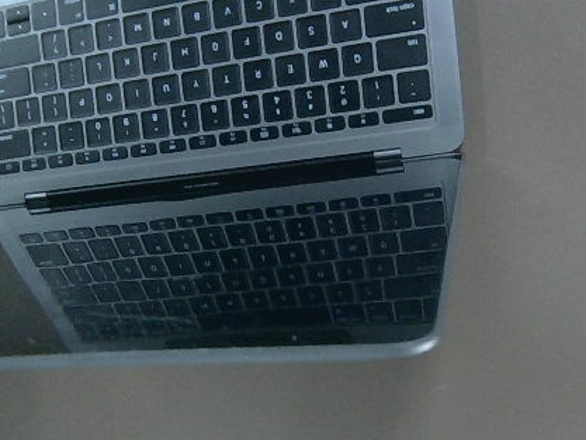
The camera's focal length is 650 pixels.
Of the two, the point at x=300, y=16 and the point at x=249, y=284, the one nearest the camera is the point at x=249, y=284.
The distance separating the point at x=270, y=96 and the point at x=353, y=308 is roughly 0.21 m.
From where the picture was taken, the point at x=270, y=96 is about 0.36 m away.
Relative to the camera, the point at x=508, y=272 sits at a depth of 0.33 m.
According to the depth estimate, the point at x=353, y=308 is 0.18 m from the camera.
